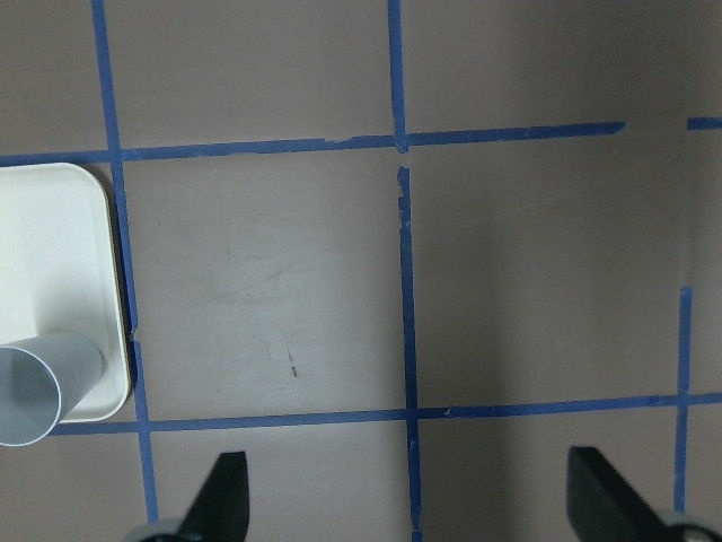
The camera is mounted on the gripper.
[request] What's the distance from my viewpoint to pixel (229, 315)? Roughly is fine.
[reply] Depth: 46 cm.
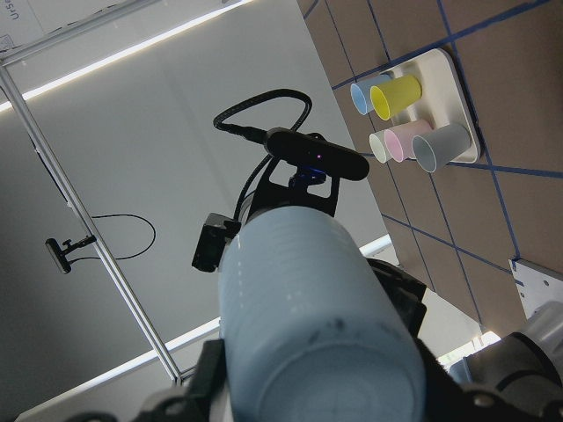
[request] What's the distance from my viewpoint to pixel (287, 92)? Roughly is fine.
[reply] Depth: 40 cm.
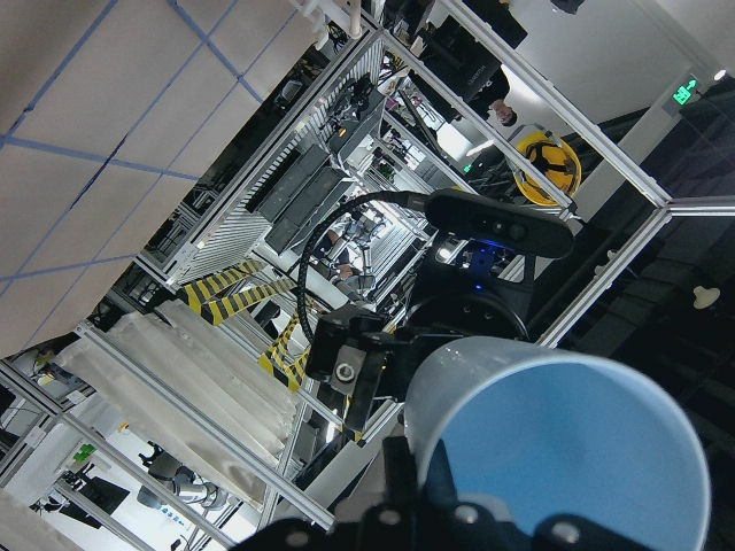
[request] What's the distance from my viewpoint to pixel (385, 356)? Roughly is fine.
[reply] Depth: 23 cm.
